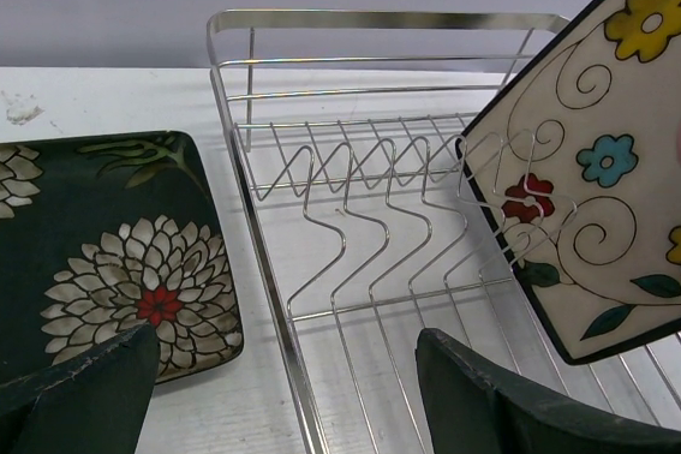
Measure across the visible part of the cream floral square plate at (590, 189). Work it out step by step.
Real span ≈ 24.1 cm
Edge pixels: (577, 18), (577, 363)
Span in the image = 363 - 18 = 345 px
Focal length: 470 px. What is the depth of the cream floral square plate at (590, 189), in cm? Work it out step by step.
Depth = focal length · real span / span in the image = 470 · 24.1 / 345 = 32.8 cm
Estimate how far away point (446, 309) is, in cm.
36.8
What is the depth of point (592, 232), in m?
0.319
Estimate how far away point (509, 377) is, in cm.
9.9
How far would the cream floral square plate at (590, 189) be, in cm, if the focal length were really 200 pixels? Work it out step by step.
Depth = focal length · real span / span in the image = 200 · 24.1 / 345 = 14.0 cm
